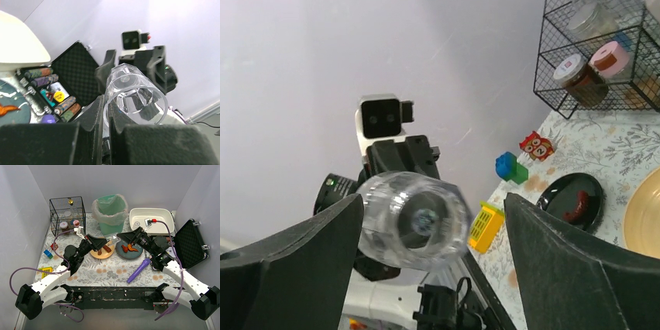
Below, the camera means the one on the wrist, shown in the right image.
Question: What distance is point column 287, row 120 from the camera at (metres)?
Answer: That's 0.707 m.

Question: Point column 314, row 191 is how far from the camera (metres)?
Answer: It's roughly 0.767 m from the lens.

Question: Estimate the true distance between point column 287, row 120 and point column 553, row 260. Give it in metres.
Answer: ~0.744 m

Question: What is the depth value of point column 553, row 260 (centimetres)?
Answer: The camera is 8.9 cm from point column 553, row 260.

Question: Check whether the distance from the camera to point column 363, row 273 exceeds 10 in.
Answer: Yes

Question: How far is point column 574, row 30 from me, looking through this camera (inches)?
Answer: Looks like 21.0 in.

